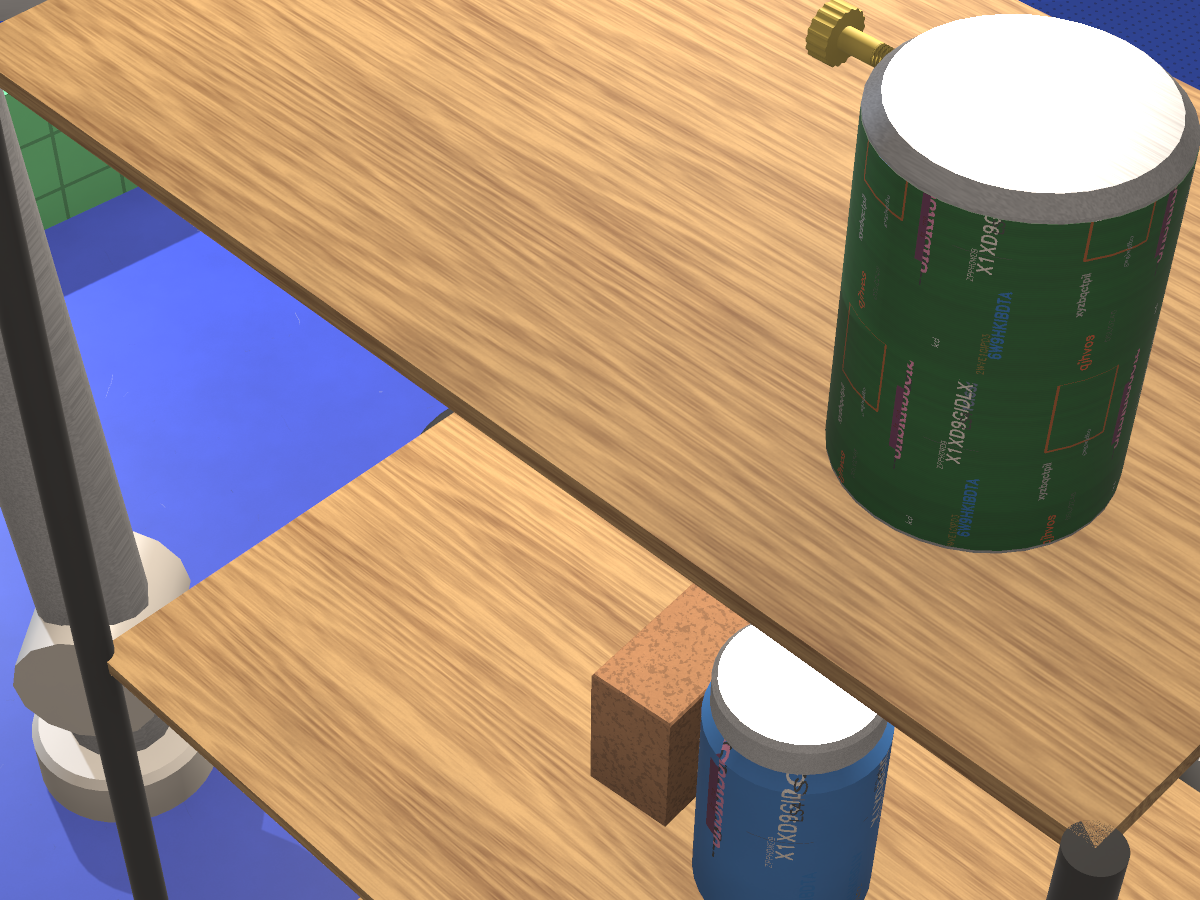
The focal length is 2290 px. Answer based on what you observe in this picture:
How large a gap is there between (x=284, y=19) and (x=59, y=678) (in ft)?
1.69

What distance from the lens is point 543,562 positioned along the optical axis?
3.085 ft

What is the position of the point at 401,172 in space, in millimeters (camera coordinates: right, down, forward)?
(-57, -80, 658)

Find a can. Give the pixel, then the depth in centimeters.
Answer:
[1003, 277], 48.9 centimeters

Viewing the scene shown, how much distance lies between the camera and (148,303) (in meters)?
1.50

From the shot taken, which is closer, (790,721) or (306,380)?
(790,721)

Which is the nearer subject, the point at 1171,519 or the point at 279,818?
the point at 1171,519

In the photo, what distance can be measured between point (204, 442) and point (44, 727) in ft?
0.84

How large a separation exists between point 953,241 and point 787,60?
0.739 ft

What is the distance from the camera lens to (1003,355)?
504 millimetres

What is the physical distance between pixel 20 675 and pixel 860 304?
715 millimetres

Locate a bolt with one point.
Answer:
[842, 36]

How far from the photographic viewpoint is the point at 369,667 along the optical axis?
0.90m

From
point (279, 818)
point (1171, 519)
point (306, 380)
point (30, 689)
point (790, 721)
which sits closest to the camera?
point (1171, 519)

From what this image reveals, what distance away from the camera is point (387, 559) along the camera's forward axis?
941 millimetres

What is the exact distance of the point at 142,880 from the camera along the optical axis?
3.284ft

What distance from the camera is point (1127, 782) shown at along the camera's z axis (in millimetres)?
505

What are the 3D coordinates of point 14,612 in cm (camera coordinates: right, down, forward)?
(-33.4, 9.3, 130.8)

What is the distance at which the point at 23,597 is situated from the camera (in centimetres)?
131.6
